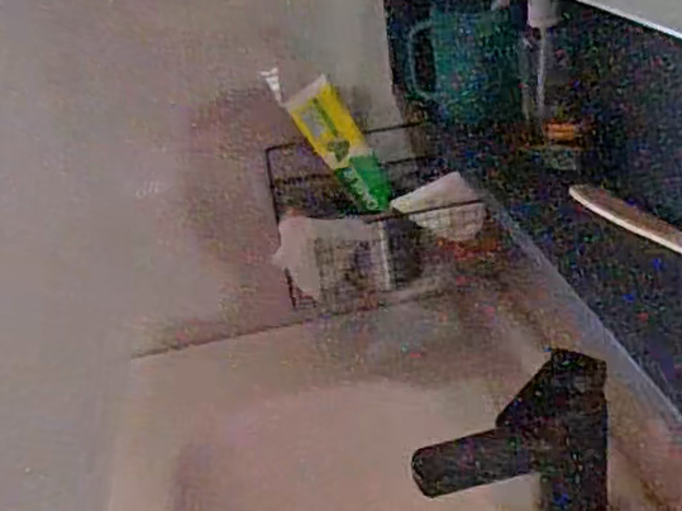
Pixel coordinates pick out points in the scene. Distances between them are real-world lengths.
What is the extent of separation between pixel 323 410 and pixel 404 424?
0.311ft

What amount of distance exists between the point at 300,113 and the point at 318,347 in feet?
0.848

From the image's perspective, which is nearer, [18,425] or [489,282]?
[489,282]

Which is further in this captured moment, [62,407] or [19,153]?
[62,407]

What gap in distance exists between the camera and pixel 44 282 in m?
0.983

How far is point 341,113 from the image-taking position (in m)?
0.863

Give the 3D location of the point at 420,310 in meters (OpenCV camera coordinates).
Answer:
(0.088, 0.060, 0.860)

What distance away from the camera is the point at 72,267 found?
0.981m

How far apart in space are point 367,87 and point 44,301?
479 mm

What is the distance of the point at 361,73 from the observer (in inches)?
34.77

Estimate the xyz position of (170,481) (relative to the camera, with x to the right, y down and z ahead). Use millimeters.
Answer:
(-164, 218, 766)

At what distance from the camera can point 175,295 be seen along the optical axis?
1.004m

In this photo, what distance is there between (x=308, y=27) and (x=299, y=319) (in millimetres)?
321

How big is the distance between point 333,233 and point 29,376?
458 mm

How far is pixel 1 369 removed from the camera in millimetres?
1005

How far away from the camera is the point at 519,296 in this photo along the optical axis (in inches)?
33.80

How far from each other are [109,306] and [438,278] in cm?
42.7

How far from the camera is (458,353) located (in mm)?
869

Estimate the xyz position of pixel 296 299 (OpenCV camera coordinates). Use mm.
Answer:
(-46, 46, 826)

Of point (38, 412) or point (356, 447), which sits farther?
point (38, 412)

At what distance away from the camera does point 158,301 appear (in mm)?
1015
